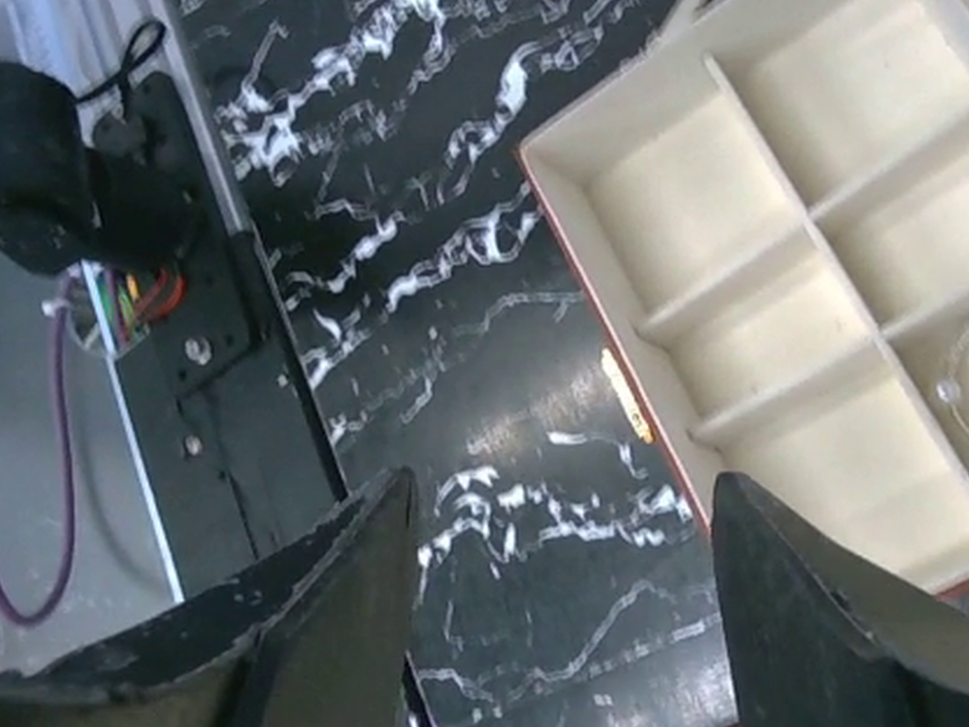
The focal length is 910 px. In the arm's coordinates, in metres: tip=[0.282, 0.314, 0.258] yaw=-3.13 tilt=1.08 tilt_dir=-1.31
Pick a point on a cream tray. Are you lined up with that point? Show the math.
Cream tray: at (788, 203)
Where the gripper would land, going straight down: (823, 499)
Offset right in the image ≈ -0.007 m
Offset up in the image ≈ 0.123 m
Image right, in the arm's axes = (cos(yaw), sin(yaw)) = (cos(-3.13), sin(-3.13)) = (-1.000, -0.012)
Image up, in the arm's axes = (-sin(yaw), cos(yaw)) = (0.012, -1.000)
Move = offset right × image right + offset up × image up = -0.007 × (-1.000, -0.012) + 0.123 × (0.012, -1.000) = (0.008, -0.123) m
Goal = tip + move = (0.282, 0.314) + (0.008, -0.123) = (0.290, 0.191) m
Distance to move = √(0.008² + (-0.123)²) = 0.123 m
Lined up (within 0.02 m)? 0.123 ≥ 0.02, so no
